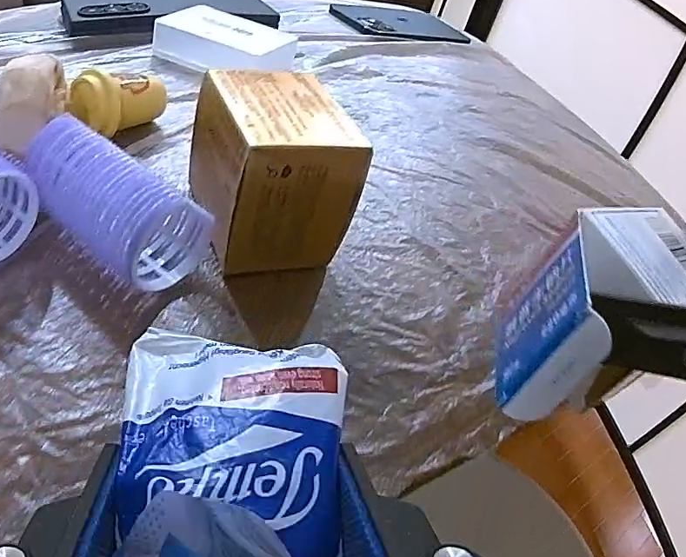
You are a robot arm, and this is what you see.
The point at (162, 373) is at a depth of 116 millimeters.
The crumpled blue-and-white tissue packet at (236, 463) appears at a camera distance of 102 millimeters.
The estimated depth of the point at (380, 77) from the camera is 397 millimeters.
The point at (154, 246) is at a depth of 178 millimeters.
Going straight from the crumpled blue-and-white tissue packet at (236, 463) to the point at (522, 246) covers 234 millimeters.
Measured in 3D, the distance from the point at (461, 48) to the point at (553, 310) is 475 millimeters.
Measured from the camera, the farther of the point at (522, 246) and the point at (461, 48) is the point at (461, 48).
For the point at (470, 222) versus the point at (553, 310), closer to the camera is the point at (553, 310).
